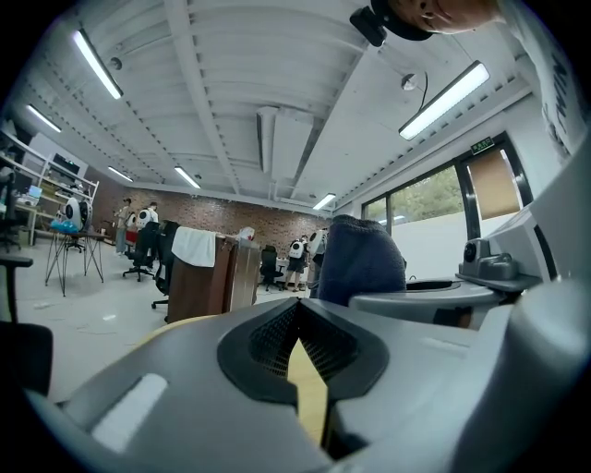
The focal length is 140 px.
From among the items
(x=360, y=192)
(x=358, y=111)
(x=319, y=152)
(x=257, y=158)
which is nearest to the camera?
(x=358, y=111)

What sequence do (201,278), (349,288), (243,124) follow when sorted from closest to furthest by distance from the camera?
1. (349,288)
2. (201,278)
3. (243,124)

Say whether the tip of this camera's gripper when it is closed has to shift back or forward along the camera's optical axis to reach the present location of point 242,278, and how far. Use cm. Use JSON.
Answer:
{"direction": "forward", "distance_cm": 120.3}

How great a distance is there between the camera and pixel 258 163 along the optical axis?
2.91 meters

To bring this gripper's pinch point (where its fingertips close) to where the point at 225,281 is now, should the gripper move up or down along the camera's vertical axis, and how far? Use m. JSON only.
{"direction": "down", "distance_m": 0.350}

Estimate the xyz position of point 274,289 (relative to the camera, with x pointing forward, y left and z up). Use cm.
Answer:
(326.6, 55.2, -140.9)

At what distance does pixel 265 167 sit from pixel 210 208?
269.9 centimetres

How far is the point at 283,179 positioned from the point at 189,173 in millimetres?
2870

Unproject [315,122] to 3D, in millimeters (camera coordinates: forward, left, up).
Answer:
(1719, -267, 1617)

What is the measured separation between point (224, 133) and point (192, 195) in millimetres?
3014

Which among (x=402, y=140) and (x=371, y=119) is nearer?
(x=371, y=119)

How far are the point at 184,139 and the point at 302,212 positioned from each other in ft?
12.57

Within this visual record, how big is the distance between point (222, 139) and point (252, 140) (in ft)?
2.04

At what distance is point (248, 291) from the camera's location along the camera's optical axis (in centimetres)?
156.1

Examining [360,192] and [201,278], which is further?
[360,192]

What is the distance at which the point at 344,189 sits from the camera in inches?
142.47

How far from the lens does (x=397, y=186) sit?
2520 mm

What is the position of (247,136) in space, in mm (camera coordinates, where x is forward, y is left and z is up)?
(2105, 888, 1713)

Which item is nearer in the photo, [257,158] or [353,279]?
[353,279]

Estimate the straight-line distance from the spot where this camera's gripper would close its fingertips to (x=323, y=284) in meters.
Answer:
0.02

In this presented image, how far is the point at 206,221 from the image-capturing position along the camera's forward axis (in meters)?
3.96

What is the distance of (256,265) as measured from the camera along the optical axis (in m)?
1.80

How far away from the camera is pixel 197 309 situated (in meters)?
0.77

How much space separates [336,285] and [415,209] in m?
3.03

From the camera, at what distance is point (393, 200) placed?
105.36 inches

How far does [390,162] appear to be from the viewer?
2.21 meters

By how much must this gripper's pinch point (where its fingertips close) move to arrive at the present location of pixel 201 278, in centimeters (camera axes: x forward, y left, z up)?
(69.9, 65.1, -25.7)
